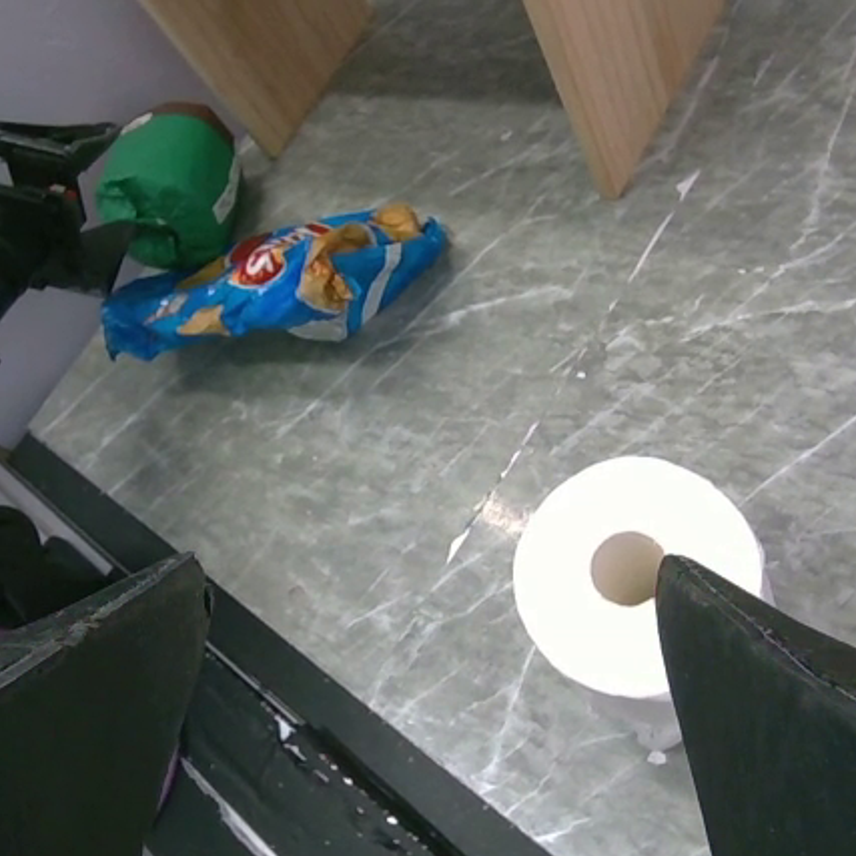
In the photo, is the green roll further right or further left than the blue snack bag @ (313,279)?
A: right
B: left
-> B
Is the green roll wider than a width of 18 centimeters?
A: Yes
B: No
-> B
